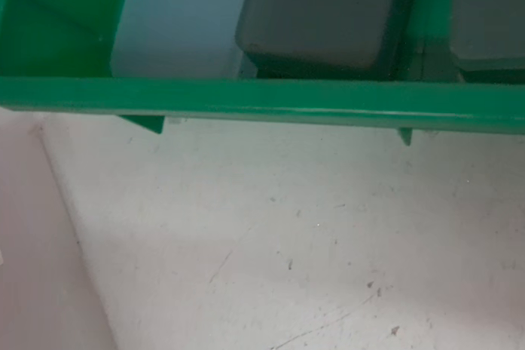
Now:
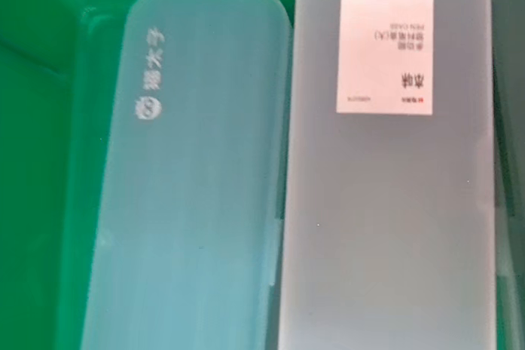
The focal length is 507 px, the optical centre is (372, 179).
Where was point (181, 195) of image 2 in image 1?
out of view
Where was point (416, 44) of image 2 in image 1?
out of view
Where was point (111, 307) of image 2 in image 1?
out of view
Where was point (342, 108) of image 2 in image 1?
out of view
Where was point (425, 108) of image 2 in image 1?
out of view
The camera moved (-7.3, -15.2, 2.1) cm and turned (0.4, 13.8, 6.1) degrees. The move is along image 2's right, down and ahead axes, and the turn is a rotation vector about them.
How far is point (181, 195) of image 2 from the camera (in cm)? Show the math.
In image 1: out of view, so can't triangulate
Depth by eye ≈ 20.9 cm
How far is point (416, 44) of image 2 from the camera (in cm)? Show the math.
In image 1: out of view, so can't triangulate
Depth by eye ≈ 18.1 cm
